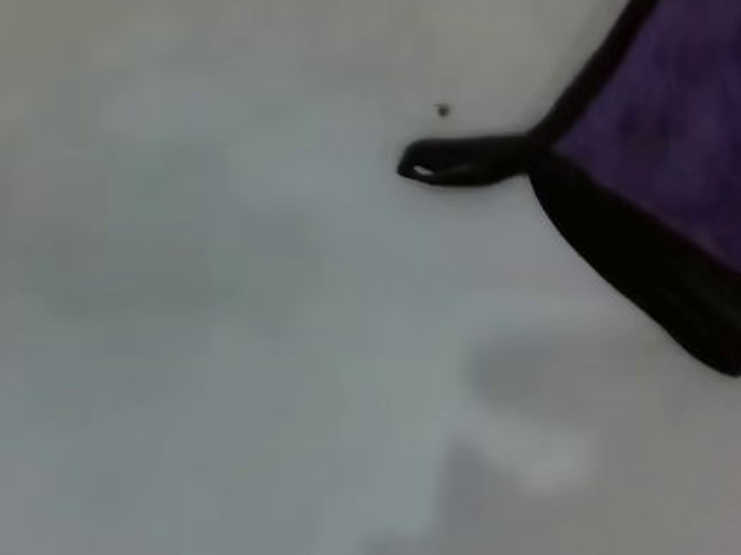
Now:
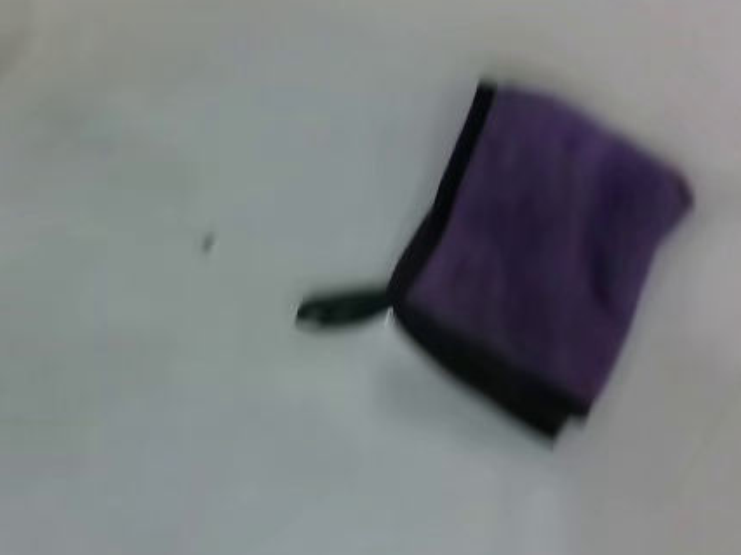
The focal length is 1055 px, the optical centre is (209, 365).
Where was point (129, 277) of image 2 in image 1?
[293, 131]
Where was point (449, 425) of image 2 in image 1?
[717, 416]
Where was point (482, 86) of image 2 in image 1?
out of view
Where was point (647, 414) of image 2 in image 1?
out of view
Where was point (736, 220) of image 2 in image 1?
out of view
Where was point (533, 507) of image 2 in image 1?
out of view
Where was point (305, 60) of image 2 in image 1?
out of view
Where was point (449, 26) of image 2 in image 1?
out of view
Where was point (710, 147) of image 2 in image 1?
out of view
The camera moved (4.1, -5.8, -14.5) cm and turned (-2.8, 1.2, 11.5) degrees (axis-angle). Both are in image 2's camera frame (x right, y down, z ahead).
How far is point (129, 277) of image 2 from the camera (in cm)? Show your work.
Match in image 1: (293, 131)
Lens distortion: small
With the camera's turn undone = (293, 131) rotated by (2.8, -1.2, -11.5) degrees = (218, 67)
Shift in y = 67 - 277 = -210 px
Pixels from centre = 67 - 365 = -298 px
Depth = (focal length * move down - pixels from centre * move ahead) / shift = (1055 * (-5.8) - (-298) * (-14.5)) / (-210) = (-6119 - 4321) / (-210) = -10440 / (-210) = 49.7 cm
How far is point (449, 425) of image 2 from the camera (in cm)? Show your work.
Match in image 1: (717, 416)
Lens distortion: small
With the camera's turn undone = (717, 416) rotated by (2.8, -1.2, -11.5) degrees = (686, 265)
Shift in x = 686 - 449 = 237 px
Pixels from centre = 686 - 209 = 477 px
Depth = (focal length * move right - pixels from centre * move ahead) / shift = (1055 * 4.1 - 477 * (-14.5)) / 237 = (4325.5 - (-6916.5)) / 237 = 11242 / 237 = 47.4 cm
